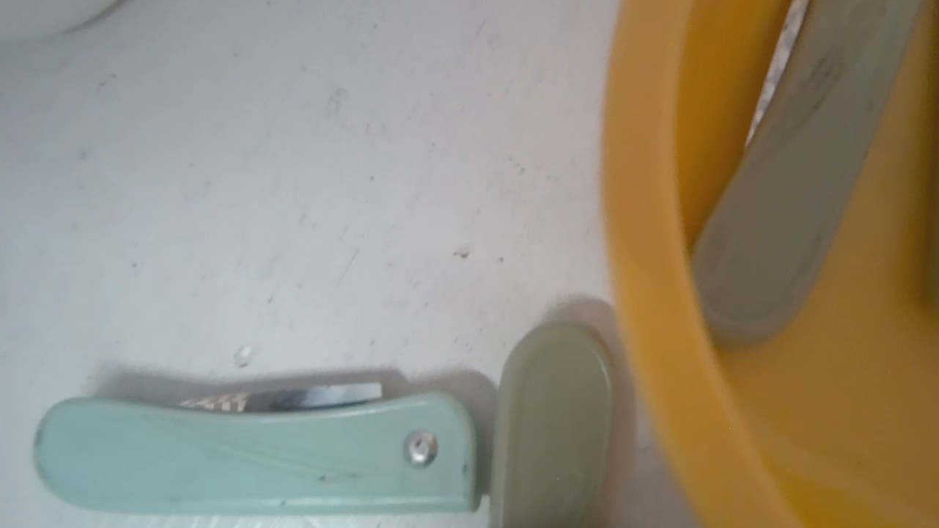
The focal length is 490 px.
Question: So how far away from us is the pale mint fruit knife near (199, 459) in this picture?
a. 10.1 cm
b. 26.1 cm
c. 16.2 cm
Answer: a

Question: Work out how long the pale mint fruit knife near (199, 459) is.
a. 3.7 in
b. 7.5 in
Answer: a

